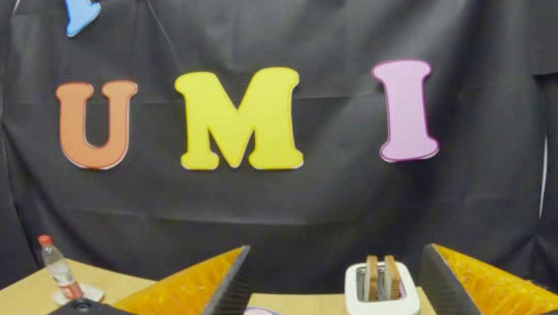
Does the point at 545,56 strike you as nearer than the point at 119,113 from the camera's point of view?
Yes

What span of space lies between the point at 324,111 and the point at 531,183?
2.119 ft

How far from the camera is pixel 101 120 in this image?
0.93m

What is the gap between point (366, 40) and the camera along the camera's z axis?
84.1cm

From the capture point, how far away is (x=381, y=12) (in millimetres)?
824

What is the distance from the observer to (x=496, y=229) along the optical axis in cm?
79.5

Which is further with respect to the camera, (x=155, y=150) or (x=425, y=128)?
(x=155, y=150)

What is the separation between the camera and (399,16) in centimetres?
81.9

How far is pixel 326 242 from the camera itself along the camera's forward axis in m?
0.89

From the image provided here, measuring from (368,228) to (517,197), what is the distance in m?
0.44

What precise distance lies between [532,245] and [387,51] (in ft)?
2.68

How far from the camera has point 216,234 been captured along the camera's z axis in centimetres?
92.1

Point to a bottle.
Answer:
(60, 269)

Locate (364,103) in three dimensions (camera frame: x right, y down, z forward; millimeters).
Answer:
(225, -162, 851)

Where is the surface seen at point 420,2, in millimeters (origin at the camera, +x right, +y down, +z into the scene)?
(401, -510, 806)

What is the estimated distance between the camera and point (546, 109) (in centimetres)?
72.9

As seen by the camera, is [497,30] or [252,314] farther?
[497,30]

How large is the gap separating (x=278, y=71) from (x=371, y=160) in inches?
14.61
